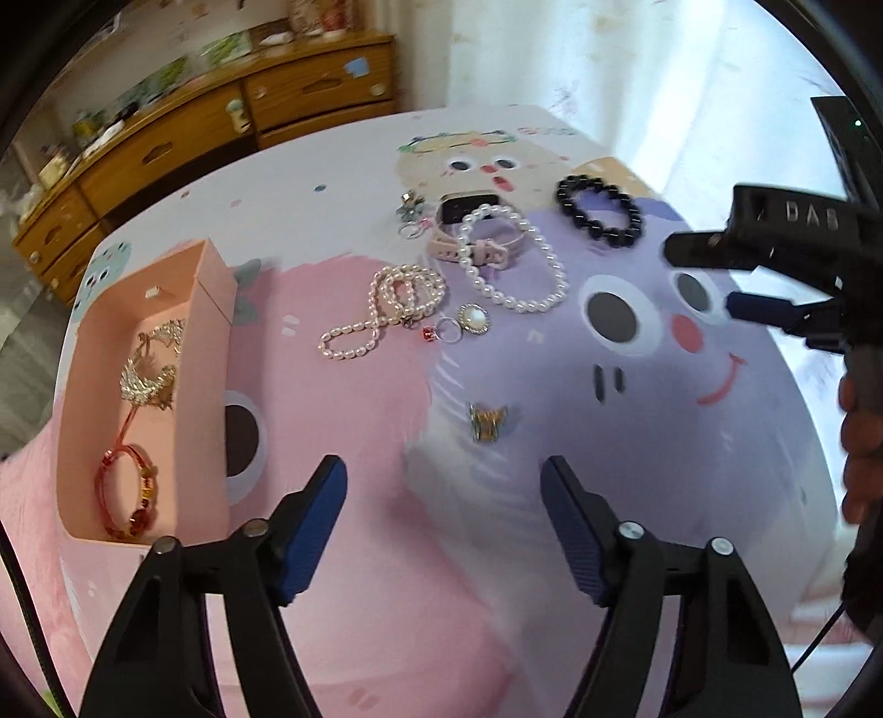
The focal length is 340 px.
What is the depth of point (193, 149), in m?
0.50
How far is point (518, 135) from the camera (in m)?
0.31
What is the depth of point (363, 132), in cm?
30.9
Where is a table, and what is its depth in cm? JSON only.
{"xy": [342, 183], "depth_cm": 26.0}
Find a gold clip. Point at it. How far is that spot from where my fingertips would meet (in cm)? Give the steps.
Where the fingertips would meet: pixel (439, 463), depth ≈ 13.1 cm
Gold clip: pixel (487, 423), depth ≈ 16.7 cm
Ahead = object depth − fingertip depth = 16.7 − 13.1 = 3.6 cm
Right of the fingertips ≈ 2.4 cm
Down from the fingertips ≈ -1.1 cm
Distance = √(ahead² + right² + down²) = √(3.6² + 2.4² + (-1.1)²) = 4.5 cm
